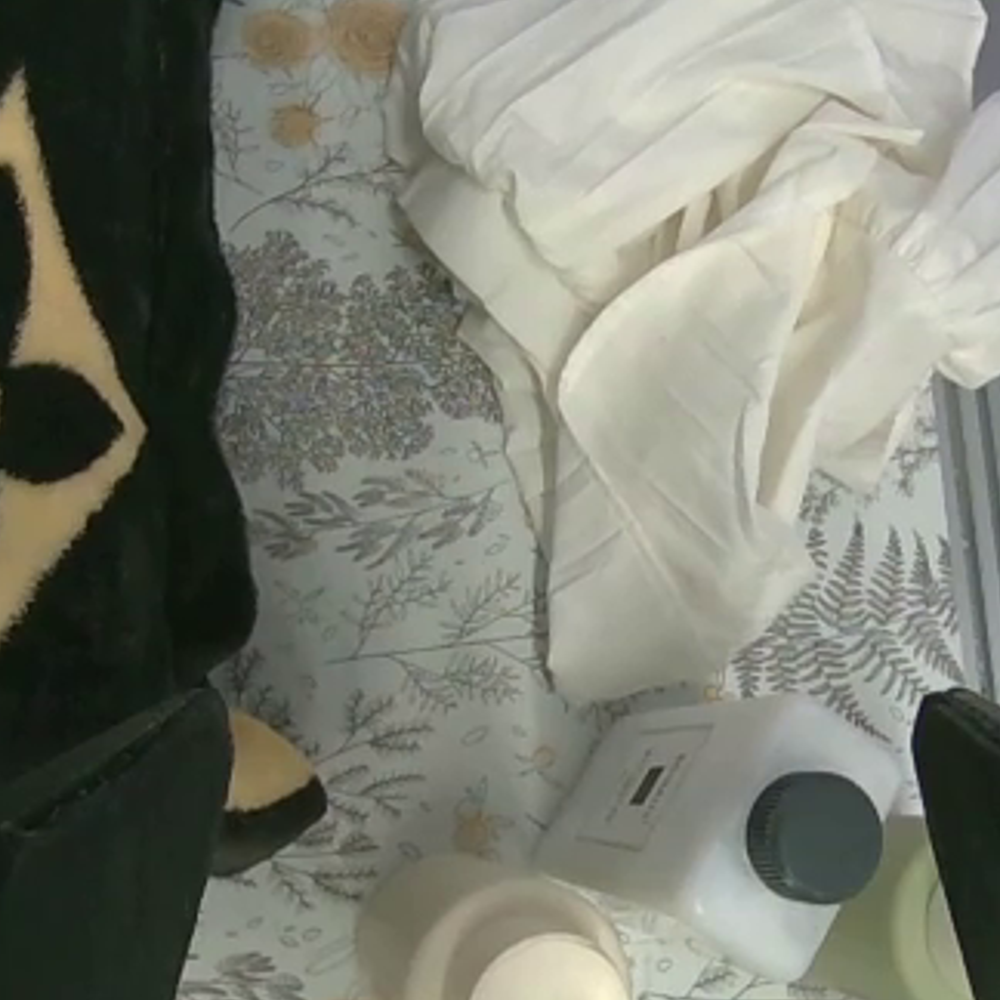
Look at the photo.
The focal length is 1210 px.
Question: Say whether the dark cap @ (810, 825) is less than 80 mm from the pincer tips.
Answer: no

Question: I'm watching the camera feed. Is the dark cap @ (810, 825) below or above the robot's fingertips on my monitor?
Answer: below

